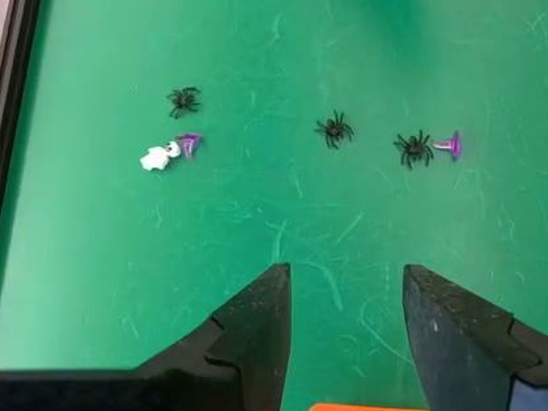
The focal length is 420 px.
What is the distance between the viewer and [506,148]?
1.049ft

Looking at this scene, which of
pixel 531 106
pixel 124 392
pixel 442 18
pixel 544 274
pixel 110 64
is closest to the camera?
pixel 124 392

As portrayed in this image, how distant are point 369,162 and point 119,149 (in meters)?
0.23

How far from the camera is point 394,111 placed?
34.9 centimetres

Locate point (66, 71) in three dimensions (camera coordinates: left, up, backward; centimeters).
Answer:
(20.6, 13.3, -43.8)

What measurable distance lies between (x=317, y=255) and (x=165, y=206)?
0.14 metres

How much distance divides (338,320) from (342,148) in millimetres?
139

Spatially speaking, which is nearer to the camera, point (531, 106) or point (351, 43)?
point (531, 106)

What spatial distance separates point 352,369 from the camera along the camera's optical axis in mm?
314

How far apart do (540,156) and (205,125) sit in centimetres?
28.1

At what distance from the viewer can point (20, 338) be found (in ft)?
1.27

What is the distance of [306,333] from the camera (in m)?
0.33

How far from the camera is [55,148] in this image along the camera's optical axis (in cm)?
42.1

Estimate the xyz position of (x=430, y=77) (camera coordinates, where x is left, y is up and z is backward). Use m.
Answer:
(-0.133, 0.108, -0.347)

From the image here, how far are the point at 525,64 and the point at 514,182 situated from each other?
101 mm

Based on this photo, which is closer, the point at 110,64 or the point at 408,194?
the point at 408,194

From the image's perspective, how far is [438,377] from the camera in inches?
3.18

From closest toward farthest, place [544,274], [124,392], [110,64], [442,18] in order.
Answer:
[124,392] < [544,274] < [442,18] < [110,64]

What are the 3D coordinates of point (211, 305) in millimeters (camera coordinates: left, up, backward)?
(50, -82, -351)

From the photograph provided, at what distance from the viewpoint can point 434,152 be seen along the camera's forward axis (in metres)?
0.33

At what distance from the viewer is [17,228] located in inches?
16.20

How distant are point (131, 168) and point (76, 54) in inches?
5.61

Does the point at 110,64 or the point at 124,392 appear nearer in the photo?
the point at 124,392
